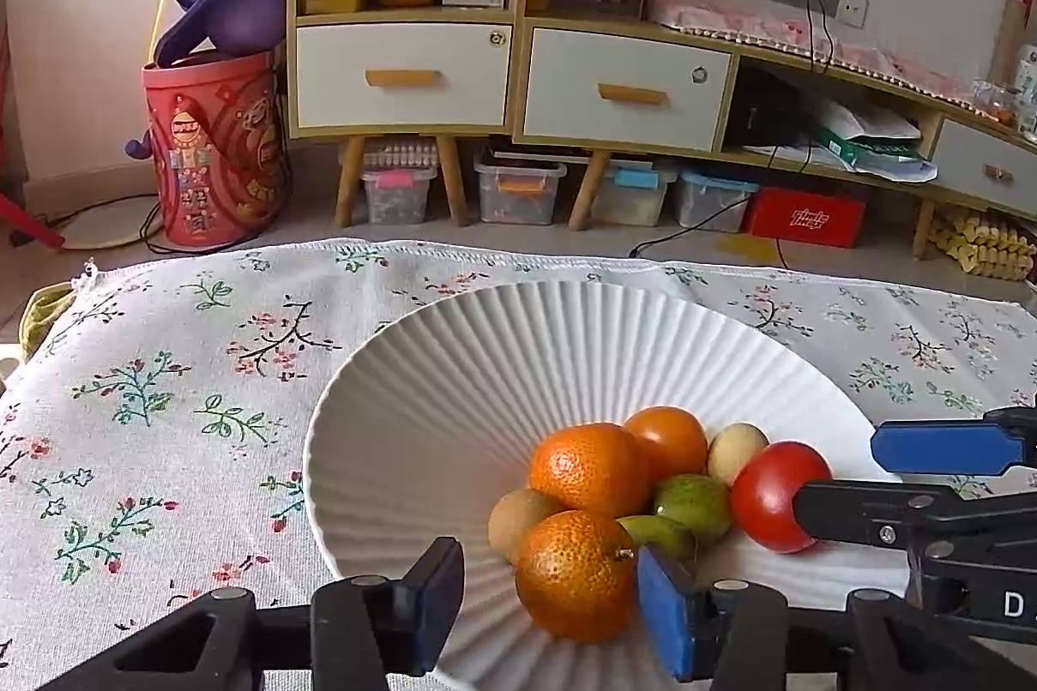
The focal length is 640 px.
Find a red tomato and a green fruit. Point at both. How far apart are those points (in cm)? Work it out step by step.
Red tomato: at (767, 485), depth ≈ 19.5 cm
Green fruit: at (696, 501), depth ≈ 20.8 cm
Offset across the image ≈ 2.2 cm
Depth offset = 20.8 - 19.5 = 1.3 cm
Total distance = sqrt(offset across the image^2 + depth offset^2) = sqrt(2.2^2 + 1.3^2) = 2.6 cm
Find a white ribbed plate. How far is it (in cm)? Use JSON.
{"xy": [433, 419], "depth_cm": 23.1}
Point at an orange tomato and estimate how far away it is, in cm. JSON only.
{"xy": [672, 438], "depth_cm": 22.7}
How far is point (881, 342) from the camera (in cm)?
38.2
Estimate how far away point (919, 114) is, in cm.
113.9
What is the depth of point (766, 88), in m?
1.098
